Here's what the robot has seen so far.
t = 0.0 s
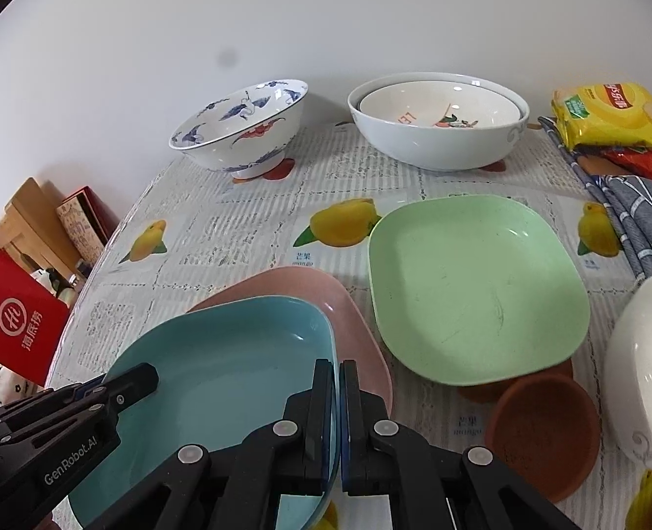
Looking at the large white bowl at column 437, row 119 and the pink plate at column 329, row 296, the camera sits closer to the pink plate.
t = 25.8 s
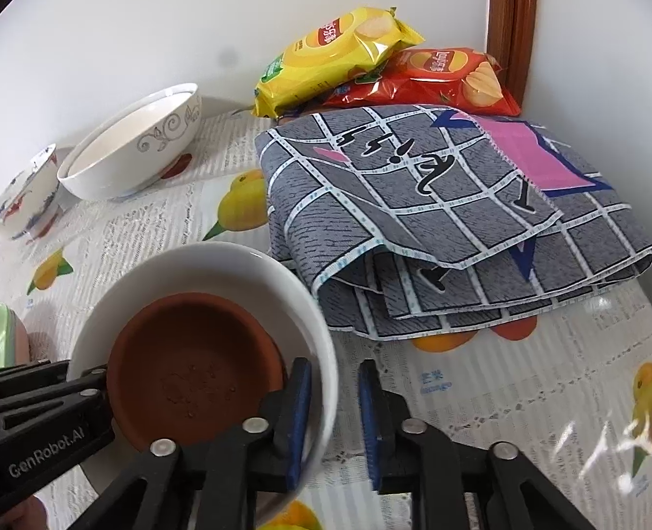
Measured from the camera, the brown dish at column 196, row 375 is 12 cm away.
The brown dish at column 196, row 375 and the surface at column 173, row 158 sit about 25 cm from each other.
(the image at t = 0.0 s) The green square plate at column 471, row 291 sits 19 cm from the camera.
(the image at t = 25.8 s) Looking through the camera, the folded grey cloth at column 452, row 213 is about 16 cm away.
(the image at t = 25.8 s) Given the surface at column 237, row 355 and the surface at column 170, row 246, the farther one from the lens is the surface at column 170, row 246.
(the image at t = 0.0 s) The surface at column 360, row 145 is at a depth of 35 cm.
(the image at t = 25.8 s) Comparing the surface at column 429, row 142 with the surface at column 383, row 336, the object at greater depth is the surface at column 429, row 142.
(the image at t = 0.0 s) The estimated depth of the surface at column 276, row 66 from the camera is 37 cm.
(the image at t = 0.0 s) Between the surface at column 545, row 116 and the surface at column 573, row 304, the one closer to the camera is the surface at column 573, row 304.
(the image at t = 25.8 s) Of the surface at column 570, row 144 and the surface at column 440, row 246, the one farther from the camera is the surface at column 570, row 144.
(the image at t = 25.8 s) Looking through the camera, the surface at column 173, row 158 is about 28 cm away.
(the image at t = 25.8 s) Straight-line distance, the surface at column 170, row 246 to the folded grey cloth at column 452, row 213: 20 cm.
